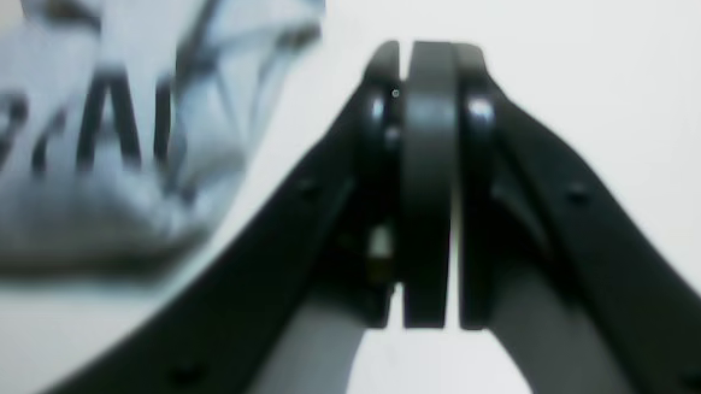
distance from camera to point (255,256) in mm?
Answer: 76 millimetres.
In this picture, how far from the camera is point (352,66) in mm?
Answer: 336 millimetres.
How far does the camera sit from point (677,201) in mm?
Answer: 250 millimetres.
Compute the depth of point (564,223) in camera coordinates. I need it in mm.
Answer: 75 millimetres.
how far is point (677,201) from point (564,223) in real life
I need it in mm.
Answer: 205 millimetres.
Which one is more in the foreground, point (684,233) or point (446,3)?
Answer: Point (684,233).
